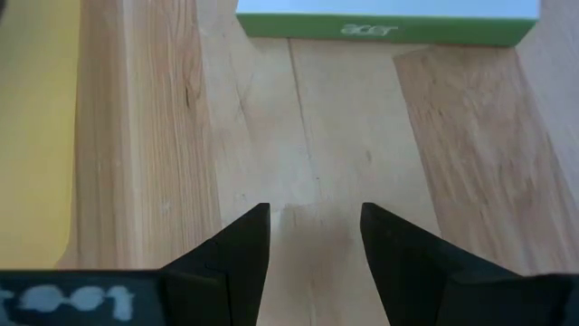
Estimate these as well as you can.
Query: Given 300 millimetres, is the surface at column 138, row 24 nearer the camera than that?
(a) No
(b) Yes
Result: b
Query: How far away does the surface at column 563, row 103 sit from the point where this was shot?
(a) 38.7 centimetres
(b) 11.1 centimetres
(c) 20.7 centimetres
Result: b
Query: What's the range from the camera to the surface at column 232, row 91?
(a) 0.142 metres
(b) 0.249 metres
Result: a
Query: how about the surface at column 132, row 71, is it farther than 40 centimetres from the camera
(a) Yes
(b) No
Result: b
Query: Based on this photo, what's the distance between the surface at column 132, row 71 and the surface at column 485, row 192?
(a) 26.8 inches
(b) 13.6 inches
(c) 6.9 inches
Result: c
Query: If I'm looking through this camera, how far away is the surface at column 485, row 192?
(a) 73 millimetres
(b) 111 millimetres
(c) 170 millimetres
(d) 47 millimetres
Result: b
